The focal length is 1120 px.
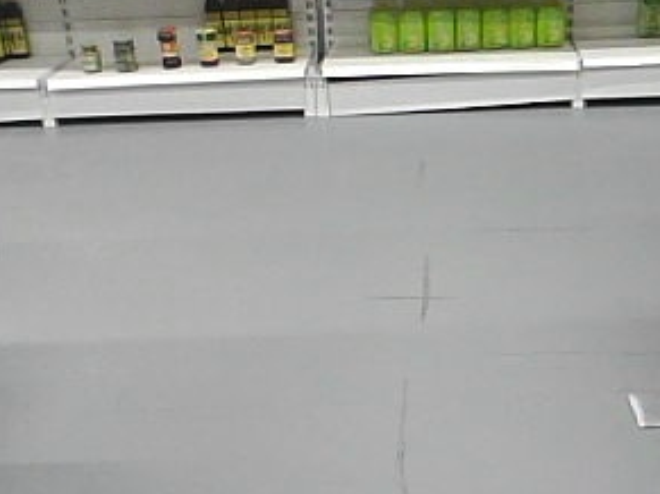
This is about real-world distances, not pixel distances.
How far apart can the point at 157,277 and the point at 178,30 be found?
1.77 m

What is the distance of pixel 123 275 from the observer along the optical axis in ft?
9.01

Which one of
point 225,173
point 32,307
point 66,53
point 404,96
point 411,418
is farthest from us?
point 66,53

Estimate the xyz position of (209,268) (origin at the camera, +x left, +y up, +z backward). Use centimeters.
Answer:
(29.0, -5.4, -275.5)

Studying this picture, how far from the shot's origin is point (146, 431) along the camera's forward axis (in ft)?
6.68

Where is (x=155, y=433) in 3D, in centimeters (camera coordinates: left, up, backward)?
(31.1, -33.6, -202.5)

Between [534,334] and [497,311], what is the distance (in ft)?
0.45

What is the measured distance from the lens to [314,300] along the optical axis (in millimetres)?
2528

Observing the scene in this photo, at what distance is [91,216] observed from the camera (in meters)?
3.17

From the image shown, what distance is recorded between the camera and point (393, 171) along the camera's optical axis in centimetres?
338.1

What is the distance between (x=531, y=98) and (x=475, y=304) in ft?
5.42

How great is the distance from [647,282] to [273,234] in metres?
0.98

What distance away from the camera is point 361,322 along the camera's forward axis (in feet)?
7.91

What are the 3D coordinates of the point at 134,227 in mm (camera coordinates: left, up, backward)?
(518, 49, -3064)

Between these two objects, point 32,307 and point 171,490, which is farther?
point 32,307

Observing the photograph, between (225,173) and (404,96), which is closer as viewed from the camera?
(225,173)

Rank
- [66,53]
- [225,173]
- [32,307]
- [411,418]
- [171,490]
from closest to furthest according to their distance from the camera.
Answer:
[171,490]
[411,418]
[32,307]
[225,173]
[66,53]

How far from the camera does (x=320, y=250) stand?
2818 millimetres

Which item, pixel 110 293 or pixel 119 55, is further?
pixel 119 55

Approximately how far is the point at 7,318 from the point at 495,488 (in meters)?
1.26

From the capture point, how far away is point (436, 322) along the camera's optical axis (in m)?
2.38

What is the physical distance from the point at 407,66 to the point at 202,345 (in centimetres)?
187.5

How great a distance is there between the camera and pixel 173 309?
2541mm
